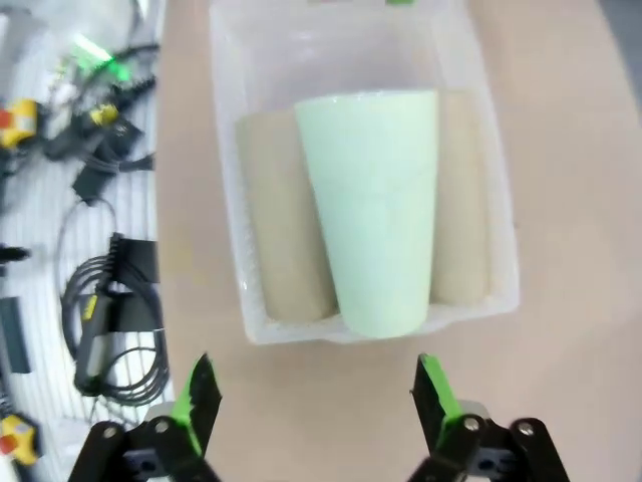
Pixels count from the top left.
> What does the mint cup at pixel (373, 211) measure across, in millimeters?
68 mm
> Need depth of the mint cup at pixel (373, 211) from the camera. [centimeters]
19.0 cm
